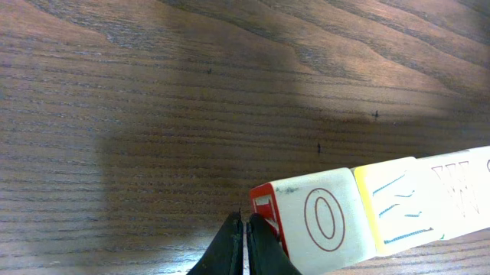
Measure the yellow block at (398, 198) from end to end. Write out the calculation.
Real size ≈ 2.9 cm
Opposite edges: (387, 161), (412, 246)
Size in the image = sqrt((412 - 387)^2 + (246 - 161)^2) = 89 px
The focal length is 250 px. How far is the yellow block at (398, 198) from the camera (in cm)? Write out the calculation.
Depth = focal length * real size / size in the image = 250 * 2.9 / 89 = 8.1 cm
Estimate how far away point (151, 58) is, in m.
0.10
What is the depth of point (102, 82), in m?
0.10
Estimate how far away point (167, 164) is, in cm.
10.2
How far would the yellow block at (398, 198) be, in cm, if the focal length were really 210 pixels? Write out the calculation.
Depth = focal length * real size / size in the image = 210 * 2.9 / 89 = 6.8 cm
